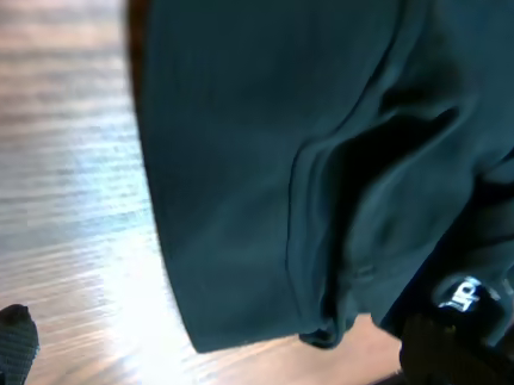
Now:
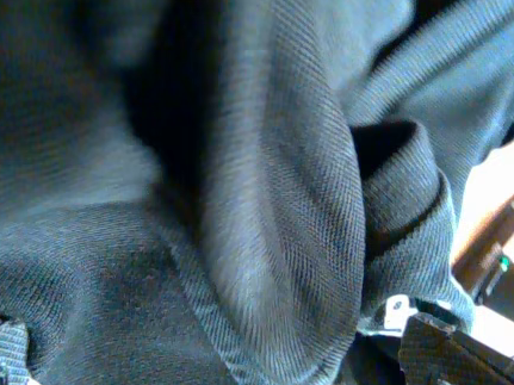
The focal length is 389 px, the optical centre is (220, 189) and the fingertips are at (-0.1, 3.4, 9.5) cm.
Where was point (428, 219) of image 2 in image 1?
[508, 241]
